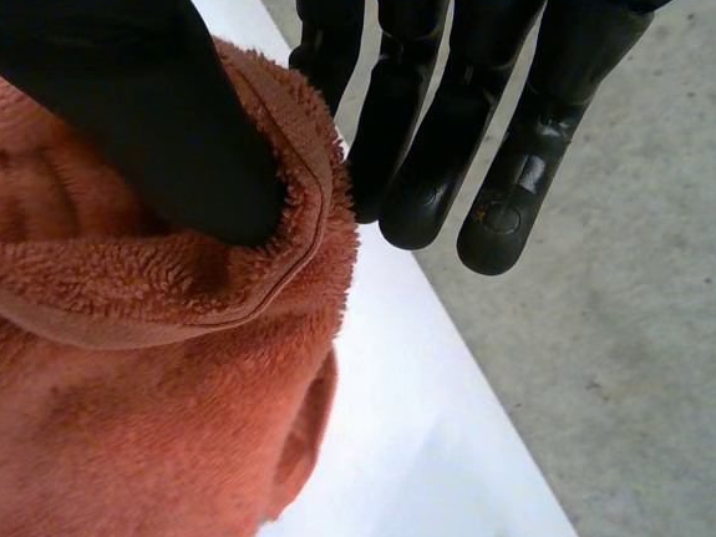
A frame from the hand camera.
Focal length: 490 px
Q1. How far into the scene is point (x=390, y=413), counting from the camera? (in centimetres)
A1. 35.8

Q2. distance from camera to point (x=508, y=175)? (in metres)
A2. 0.119

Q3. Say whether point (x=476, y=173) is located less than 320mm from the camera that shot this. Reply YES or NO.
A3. NO

